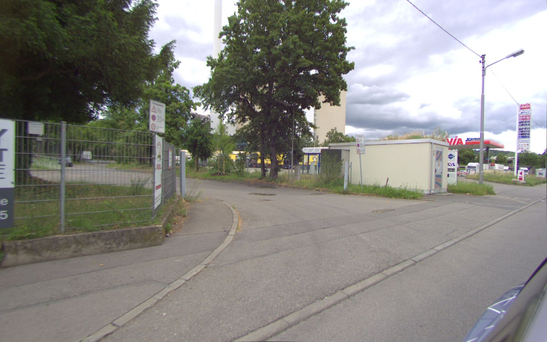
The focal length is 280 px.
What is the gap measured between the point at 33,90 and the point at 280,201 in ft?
25.4

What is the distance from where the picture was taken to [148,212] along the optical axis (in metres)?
5.18

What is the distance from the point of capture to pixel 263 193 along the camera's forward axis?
13160mm

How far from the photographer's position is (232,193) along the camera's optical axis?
12.8 metres

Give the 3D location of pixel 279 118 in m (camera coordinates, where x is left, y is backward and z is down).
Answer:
(-0.70, -21.01, -3.52)

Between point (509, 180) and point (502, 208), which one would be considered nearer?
point (502, 208)

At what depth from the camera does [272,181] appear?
770 inches

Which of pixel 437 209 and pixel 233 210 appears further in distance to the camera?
pixel 437 209

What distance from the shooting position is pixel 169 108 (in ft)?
104

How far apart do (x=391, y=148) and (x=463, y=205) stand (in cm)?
561

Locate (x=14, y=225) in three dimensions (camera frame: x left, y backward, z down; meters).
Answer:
(3.26, -3.61, 0.71)

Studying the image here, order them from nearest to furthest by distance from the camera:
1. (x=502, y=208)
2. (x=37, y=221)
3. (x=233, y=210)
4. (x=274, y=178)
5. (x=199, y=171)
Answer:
(x=37, y=221)
(x=233, y=210)
(x=502, y=208)
(x=274, y=178)
(x=199, y=171)

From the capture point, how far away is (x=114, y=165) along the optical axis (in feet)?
14.2

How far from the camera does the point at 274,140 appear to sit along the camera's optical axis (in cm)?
1984

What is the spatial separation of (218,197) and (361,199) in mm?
6052

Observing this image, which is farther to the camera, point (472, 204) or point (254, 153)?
point (254, 153)

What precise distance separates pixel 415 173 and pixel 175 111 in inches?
1018

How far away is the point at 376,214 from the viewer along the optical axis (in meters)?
8.64

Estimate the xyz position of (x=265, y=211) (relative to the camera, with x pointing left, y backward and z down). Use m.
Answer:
(0.11, -8.20, 1.21)

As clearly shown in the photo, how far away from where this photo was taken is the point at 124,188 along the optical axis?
7.90 m

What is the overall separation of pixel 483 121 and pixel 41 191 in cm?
2208

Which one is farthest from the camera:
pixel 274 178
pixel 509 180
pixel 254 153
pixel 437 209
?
pixel 509 180

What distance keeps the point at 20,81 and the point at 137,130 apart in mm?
4654
